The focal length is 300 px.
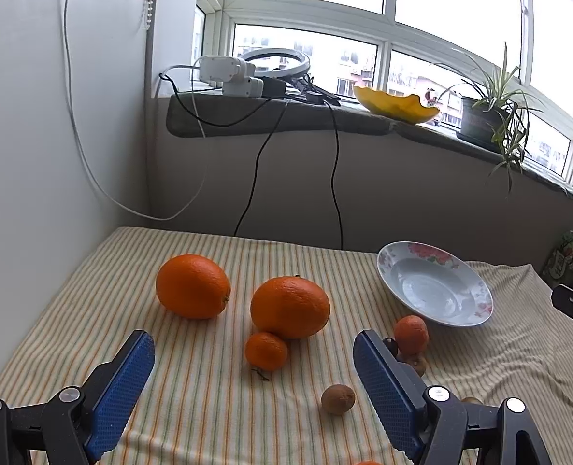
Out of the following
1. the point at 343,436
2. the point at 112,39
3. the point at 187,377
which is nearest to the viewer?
the point at 343,436

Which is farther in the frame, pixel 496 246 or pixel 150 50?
pixel 496 246

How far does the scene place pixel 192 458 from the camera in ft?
0.490

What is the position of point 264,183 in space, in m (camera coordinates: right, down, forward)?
(-0.041, -0.094, 0.561)

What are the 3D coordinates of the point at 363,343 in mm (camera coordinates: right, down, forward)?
(29, 41, 103)

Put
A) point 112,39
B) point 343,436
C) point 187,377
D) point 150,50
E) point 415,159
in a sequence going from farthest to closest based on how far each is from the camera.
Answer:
point 415,159 > point 150,50 > point 112,39 > point 187,377 > point 343,436

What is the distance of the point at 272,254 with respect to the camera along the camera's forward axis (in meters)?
0.398

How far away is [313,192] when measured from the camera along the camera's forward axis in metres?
0.576

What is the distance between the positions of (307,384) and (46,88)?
1.285 ft

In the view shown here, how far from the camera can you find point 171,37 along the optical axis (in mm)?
501

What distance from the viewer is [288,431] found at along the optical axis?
0.186 metres

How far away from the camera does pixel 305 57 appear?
835 millimetres

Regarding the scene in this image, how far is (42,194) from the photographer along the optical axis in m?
0.236

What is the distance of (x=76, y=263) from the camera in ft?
1.021

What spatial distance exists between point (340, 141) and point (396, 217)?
208 millimetres

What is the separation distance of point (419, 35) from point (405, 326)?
1330 millimetres

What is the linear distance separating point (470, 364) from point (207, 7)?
4.112 ft

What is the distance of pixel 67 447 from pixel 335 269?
371 millimetres

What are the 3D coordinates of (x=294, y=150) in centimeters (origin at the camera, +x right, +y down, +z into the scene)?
(1.6, -15.1, 53.4)

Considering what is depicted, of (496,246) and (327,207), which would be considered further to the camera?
(496,246)

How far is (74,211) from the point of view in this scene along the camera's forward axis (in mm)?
303

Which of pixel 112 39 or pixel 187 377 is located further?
pixel 112 39

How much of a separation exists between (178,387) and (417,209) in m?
0.575
